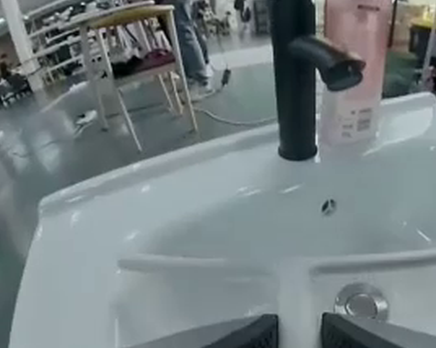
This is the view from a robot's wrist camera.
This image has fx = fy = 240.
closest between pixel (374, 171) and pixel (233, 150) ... Pixel (374, 171)
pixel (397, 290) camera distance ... 20.6cm
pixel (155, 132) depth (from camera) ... 161.7cm
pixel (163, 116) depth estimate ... 178.7cm
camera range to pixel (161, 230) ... 23.1cm
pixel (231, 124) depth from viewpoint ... 148.3cm
